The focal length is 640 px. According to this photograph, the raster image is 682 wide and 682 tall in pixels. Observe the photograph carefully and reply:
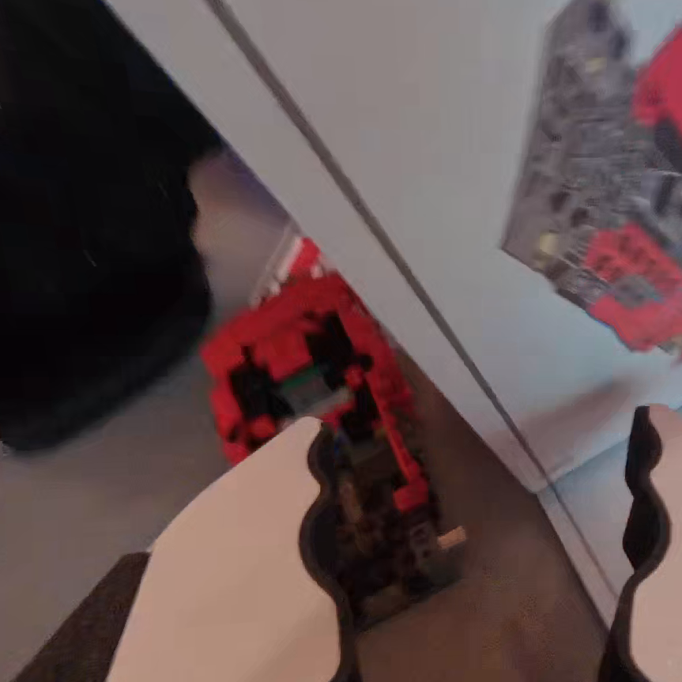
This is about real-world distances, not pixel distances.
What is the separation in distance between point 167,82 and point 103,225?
0.227ft

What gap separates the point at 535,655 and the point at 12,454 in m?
0.288

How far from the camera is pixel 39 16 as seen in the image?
0.276 meters

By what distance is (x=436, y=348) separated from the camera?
150mm

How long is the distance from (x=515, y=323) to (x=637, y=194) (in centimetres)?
3.9

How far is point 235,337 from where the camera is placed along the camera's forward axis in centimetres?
26.9

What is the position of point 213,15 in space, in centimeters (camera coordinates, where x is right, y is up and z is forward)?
(-1.8, 5.0, 12.1)

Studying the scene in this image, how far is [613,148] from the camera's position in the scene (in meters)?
0.134

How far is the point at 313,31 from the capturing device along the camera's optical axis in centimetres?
12.3

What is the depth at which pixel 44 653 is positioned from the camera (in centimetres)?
8.0

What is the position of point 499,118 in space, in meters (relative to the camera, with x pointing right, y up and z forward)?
(0.032, 0.043, 0.130)

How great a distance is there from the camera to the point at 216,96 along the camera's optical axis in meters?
0.126

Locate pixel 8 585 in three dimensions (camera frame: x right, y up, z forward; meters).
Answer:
(-0.133, -0.103, 0.287)

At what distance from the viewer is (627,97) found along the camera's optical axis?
129 mm

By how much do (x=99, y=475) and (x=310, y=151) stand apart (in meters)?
0.225

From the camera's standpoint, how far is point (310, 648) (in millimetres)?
73
